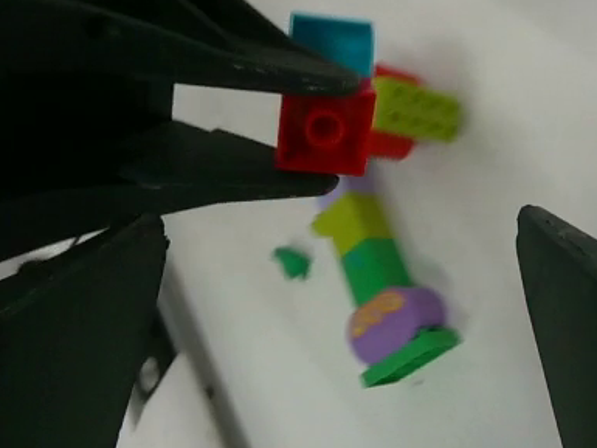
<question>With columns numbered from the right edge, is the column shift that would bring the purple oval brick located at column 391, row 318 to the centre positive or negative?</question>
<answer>positive</answer>
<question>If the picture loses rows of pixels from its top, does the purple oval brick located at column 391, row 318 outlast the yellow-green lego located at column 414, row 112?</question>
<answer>yes</answer>
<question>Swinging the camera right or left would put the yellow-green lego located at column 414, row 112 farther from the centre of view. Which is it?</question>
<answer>left</answer>
